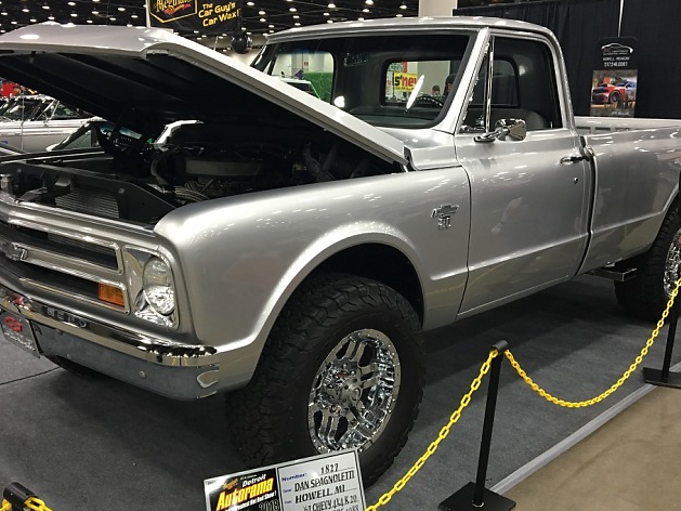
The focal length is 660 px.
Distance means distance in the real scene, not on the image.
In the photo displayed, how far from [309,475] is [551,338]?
9.60ft

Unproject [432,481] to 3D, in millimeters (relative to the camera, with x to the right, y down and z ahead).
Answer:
(409, 1001, 2964)

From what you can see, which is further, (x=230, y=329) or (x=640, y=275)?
(x=640, y=275)

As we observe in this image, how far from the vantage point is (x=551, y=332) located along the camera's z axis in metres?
4.86

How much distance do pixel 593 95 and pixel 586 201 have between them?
6285 mm

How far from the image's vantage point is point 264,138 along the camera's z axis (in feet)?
11.0

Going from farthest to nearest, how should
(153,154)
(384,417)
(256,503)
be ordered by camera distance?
(153,154) → (384,417) → (256,503)

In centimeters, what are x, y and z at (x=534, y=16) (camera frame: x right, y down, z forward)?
(295, -363, 995)

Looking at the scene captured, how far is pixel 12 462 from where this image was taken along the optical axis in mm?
3052

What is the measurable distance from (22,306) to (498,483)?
212cm

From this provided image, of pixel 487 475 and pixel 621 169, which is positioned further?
pixel 621 169

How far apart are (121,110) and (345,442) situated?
2.28 meters

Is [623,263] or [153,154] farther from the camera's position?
[623,263]

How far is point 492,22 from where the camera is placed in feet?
11.4

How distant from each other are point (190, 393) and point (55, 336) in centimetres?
69

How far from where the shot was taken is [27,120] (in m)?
9.44

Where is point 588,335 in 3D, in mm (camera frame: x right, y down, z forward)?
(1810, 580, 4832)

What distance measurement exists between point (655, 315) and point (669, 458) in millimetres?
2016

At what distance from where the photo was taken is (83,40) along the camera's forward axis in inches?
89.5

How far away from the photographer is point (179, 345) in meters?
2.14

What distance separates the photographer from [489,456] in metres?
3.17

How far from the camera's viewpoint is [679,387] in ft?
13.0

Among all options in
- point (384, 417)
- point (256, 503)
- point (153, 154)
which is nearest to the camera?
point (256, 503)
